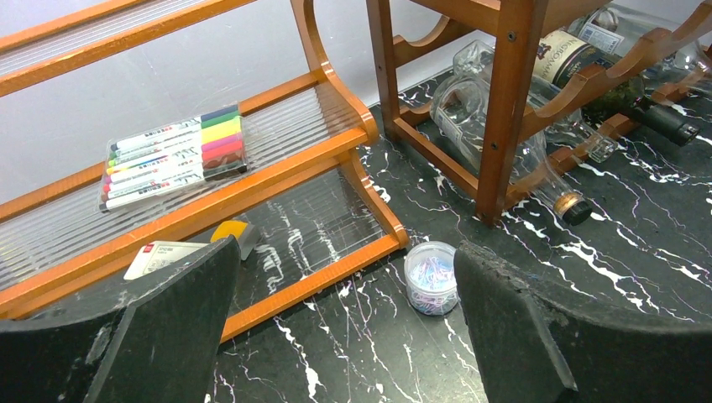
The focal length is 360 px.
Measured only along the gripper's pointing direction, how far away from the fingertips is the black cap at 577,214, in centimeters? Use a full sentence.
Counting only the direction the gripper points, the black cap at 577,214 is ahead of the jaw tips by 15 centimetres.
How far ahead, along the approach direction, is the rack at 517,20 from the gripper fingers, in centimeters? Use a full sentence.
For the fingertips to be even with the rack at 517,20, the arm must advance 18 centimetres.
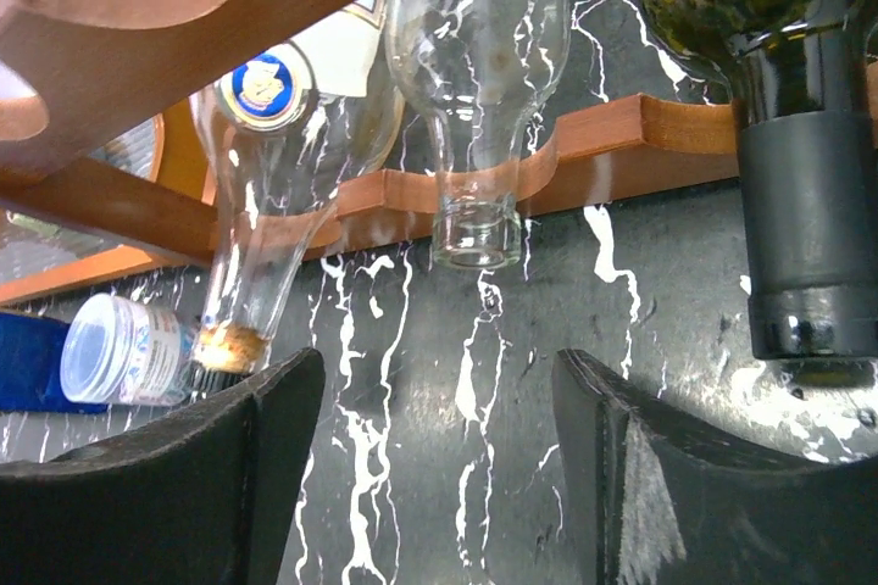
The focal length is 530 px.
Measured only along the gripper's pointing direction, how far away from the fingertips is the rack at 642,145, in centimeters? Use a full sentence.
Counting only the direction the gripper points, the rack is ahead of the jaw tips by 4 centimetres.
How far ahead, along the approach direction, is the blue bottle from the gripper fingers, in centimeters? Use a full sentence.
For the fingertips to be even with the blue bottle, the arm must advance 11 centimetres.
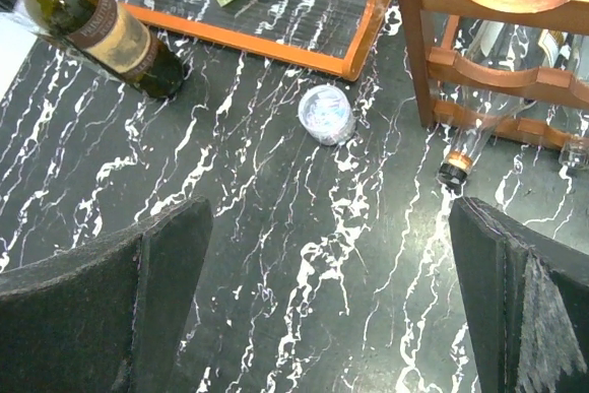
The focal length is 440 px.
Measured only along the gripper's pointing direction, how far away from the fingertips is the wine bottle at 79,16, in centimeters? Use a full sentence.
Counting only the direction the gripper points, the wine bottle at 79,16 is ahead of the jaw tips by 32 centimetres.
